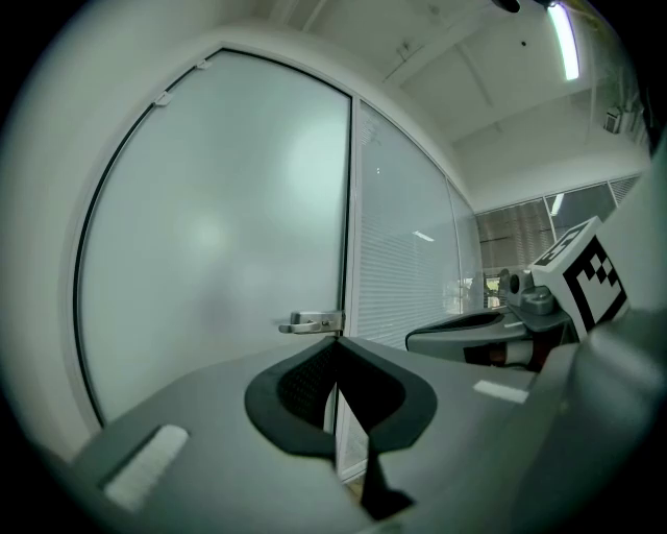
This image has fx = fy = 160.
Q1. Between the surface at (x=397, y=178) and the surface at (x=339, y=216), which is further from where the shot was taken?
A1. the surface at (x=397, y=178)

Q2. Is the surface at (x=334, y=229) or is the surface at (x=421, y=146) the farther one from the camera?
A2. the surface at (x=421, y=146)

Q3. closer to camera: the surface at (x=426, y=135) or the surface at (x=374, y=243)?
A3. the surface at (x=374, y=243)

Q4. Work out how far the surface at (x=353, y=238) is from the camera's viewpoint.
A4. 22.3 inches

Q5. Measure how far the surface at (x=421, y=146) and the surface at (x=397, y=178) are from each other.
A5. 29.6 inches

